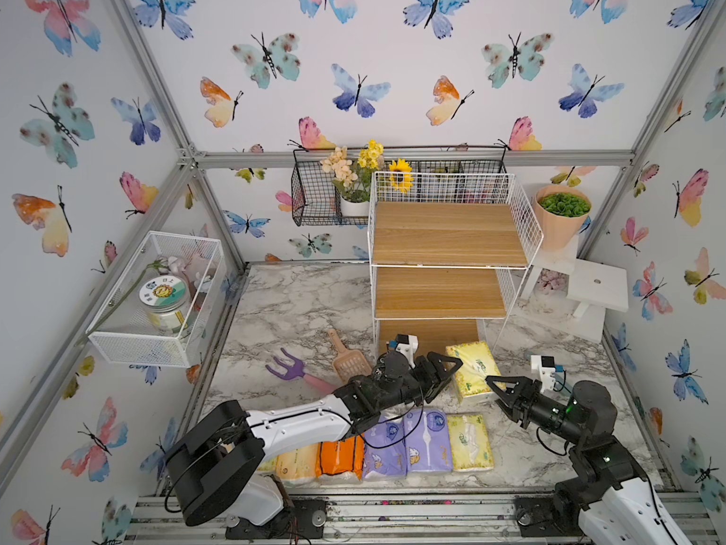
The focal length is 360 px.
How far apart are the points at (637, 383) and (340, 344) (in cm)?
83.9
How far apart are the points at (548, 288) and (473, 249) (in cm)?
47.6
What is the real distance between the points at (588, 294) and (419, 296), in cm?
47.2
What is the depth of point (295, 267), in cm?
123.1
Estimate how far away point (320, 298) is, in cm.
114.3
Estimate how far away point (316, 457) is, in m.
0.78
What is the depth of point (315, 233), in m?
1.19
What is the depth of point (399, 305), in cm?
81.1
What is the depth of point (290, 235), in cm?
118.9
